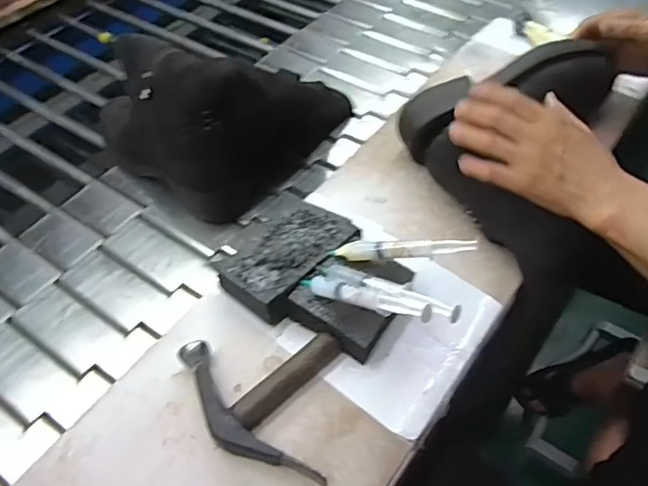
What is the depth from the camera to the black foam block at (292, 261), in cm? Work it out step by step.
Opposite edges: (329, 211), (243, 305)
True span across the line of sight ≈ 12.7 cm
Span in the image = √((329 − 243)² + (305 − 211)²) = 127 px
Focal length ≈ 540 px
Distance from the camera = focal length × true span / span in the image = 540 × 12.7 / 127 = 54.0 cm
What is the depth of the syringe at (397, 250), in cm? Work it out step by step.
Opposite edges: (334, 251), (474, 251)
True span across the line of sight ≈ 12.9 cm
Span in the image = 474 − 334 = 140 px
Distance from the camera = focal length × true span / span in the image = 540 × 12.9 / 140 = 49.8 cm
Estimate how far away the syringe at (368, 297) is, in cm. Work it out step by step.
Opposite edges: (308, 289), (431, 305)
True span across the line of sight ≈ 10.5 cm
Span in the image = √((431 − 308)² + (305 − 289)²) = 124 px
Distance from the camera = focal length × true span / span in the image = 540 × 10.5 / 124 = 45.7 cm
